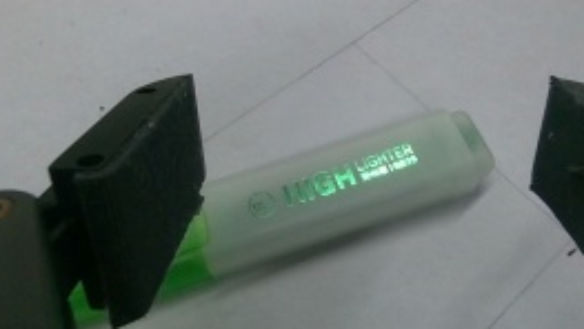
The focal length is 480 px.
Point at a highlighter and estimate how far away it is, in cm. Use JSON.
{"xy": [311, 196], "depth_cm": 12.4}
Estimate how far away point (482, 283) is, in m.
0.128
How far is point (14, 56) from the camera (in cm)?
16.0
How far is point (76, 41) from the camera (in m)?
0.164
